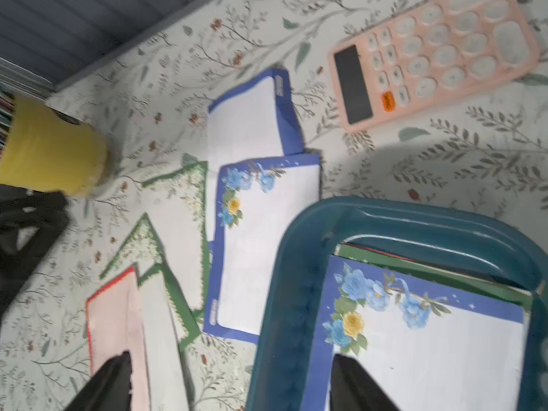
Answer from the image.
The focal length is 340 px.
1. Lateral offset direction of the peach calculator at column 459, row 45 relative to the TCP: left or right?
right
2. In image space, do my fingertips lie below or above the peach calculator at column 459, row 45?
below
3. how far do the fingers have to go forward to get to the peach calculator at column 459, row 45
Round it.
~22 centimeters
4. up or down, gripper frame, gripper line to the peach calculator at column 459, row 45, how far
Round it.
6 centimeters up
